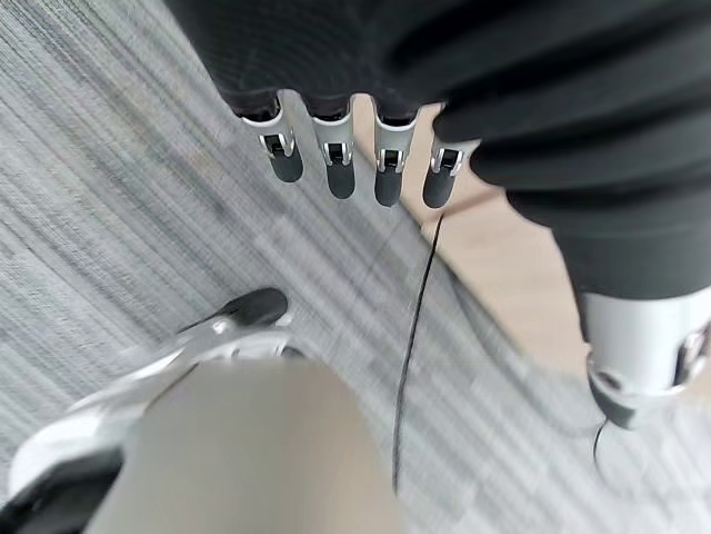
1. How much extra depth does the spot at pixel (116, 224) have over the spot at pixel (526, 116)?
roughly 504 mm
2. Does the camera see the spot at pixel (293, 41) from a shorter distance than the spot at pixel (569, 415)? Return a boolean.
true
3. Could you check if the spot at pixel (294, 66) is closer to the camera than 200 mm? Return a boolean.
true
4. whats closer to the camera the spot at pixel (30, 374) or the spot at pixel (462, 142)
the spot at pixel (462, 142)
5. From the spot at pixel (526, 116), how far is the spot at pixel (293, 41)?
roughly 42 mm
